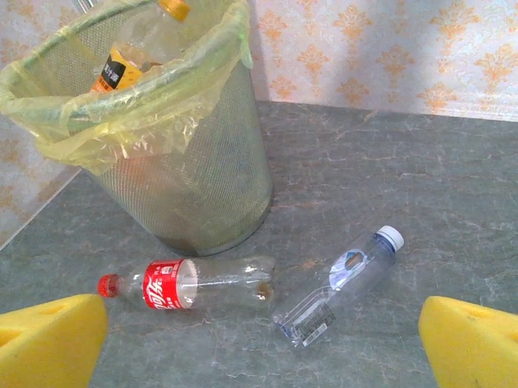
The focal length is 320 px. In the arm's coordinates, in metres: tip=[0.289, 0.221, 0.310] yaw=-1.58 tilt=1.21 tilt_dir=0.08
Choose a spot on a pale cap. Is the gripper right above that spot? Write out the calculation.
Pale cap: at (391, 237)
Going straight down, the gripper lands: below the image
Gap right in the image ≈ 0.096 m
Gap up in the image ≈ 0.177 m
Image right, in the arm's axes = (cos(yaw), sin(yaw)) = (cos(-1.58), sin(-1.58)) = (-0.009, -1.000)
Image up, in the arm's axes = (-sin(yaw), cos(yaw)) = (1.000, -0.009)
Move = gap right × image right + gap up × image up = 0.096 × (-0.009, -1.000) + 0.177 × (1.000, -0.009) = (0.176, -0.098) m
Target = tip + move = (0.289, 0.221) + (0.176, -0.098) = (0.465, 0.123) m
Distance to move = √(0.176² + (-0.098)²) = 0.201 m
Lined up (within 0.02 m)? 0.201 ≥ 0.02, so no
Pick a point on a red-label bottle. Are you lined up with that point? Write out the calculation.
Red-label bottle: at (195, 283)
Going straight down, the gripper lands: below the image
Gap right in the image ≈ -0.143 m
Gap up in the image ≈ 0.141 m
Image right, in the arm's axes = (cos(yaw), sin(yaw)) = (cos(-1.58), sin(-1.58)) = (-0.009, -1.000)
Image up, in the arm's axes = (-sin(yaw), cos(yaw)) = (1.000, -0.009)
Move = gap right × image right + gap up × image up = -0.143 × (-0.009, -1.000) + 0.141 × (1.000, -0.009) = (0.142, 0.142) m
Target = tip + move = (0.289, 0.221) + (0.142, 0.142) = (0.431, 0.363) m
Distance to move = √(0.142² + 0.142²) = 0.201 m
Lined up (within 0.02 m)? 0.201 ≥ 0.02, so no
